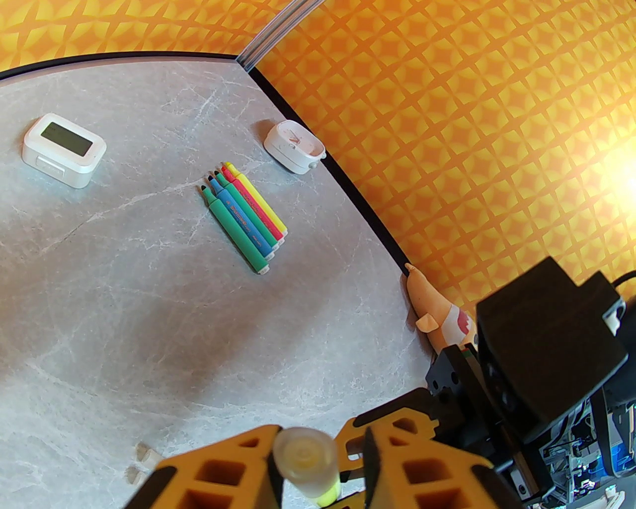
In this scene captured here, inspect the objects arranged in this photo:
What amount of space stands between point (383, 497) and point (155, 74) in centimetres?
53.2

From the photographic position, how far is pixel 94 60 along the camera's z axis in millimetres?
308

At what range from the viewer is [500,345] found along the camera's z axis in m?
0.075

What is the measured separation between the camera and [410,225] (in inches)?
27.48

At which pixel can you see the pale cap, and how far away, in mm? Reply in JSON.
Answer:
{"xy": [304, 457], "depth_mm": 76}

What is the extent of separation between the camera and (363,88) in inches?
23.70

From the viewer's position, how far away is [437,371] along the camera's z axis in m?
0.167

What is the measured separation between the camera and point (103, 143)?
0.822ft

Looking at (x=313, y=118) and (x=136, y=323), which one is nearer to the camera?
(x=136, y=323)

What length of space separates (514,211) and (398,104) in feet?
1.057

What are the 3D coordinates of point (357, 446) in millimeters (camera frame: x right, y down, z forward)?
(19, 84, 140)

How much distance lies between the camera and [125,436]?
0.188 meters

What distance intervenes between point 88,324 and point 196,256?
135mm

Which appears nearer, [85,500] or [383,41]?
[85,500]

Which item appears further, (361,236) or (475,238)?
(475,238)

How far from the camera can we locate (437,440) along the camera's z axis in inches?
5.06

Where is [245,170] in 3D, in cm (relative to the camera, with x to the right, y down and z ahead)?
(-9.7, -13.3, 43.6)

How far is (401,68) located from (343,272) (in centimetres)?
42.4
